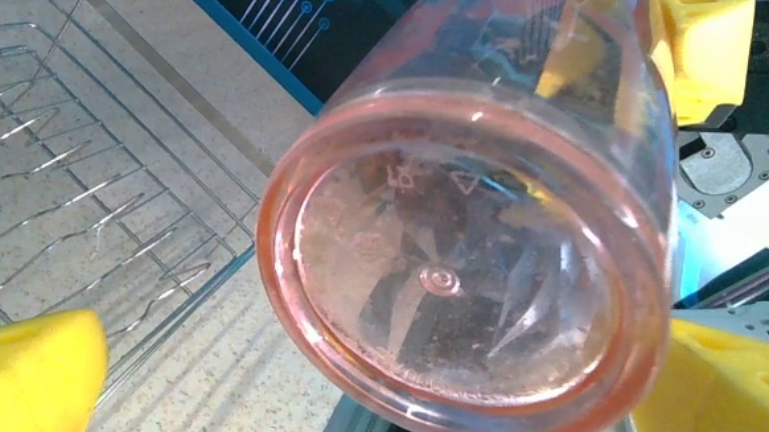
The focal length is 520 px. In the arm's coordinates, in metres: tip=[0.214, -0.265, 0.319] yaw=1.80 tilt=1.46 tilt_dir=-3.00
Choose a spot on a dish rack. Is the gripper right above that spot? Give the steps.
Dish rack: pixel (91, 185)
Where the gripper would land: (358, 341)
Offset right in the picture ≈ -0.074 m
Offset up in the picture ≈ 0.288 m
Picture right, in the arm's axes = (cos(yaw), sin(yaw)) = (cos(1.80), sin(1.80)) = (-0.227, 0.974)
Picture up, in the arm's axes = (-sin(yaw), cos(yaw)) = (-0.974, -0.227)
Move = offset right × picture right + offset up × picture up = -0.074 × (-0.227, 0.974) + 0.288 × (-0.974, -0.227) = (-0.264, -0.137) m
New position = tip + move = (0.214, -0.265) + (-0.264, -0.137) = (-0.050, -0.402) m
Length of the move = √((-0.264)² + (-0.137)²) = 0.297 m
Lined up (within 0.02 m)? 0.297 ≥ 0.02, so no
